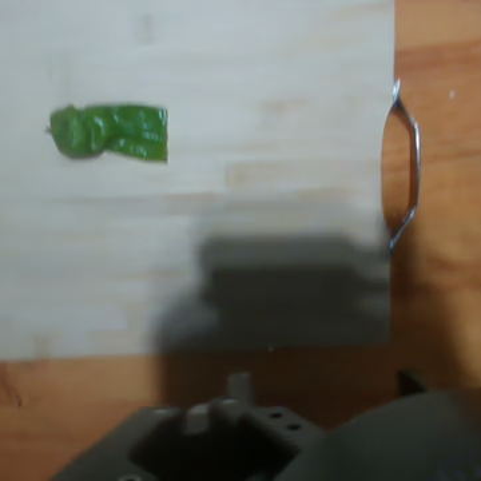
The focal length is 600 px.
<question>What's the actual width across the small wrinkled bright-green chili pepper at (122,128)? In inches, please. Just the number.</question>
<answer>1.1</answer>
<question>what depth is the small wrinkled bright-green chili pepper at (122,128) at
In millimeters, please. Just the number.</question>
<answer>379</answer>
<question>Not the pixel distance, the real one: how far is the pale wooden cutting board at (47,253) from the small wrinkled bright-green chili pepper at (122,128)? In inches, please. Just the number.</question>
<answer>3.9</answer>
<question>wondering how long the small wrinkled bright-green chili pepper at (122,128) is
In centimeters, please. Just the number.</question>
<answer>7.2</answer>
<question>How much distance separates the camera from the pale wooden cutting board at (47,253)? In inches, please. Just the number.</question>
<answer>15.9</answer>
